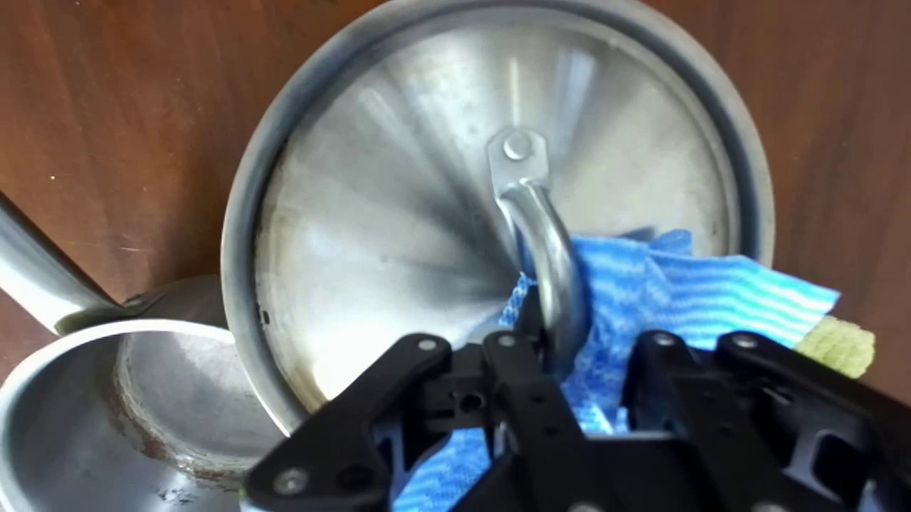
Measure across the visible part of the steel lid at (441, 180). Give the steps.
True size: about 17.9 cm
Endpoints: (222, 256), (730, 82)
Size in pixels = sqrt((730 - 222)^2 + (256 - 82)^2) = 537 px
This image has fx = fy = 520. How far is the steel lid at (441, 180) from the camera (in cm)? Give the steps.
Distance = focal length * true size / size in pixels = 520 * 17.9 / 537 = 17.3 cm
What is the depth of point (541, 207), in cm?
15.1
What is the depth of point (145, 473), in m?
0.278
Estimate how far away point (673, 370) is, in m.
0.111
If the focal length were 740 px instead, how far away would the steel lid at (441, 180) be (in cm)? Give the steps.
Distance = focal length * true size / size in pixels = 740 * 17.9 / 537 = 24.7 cm
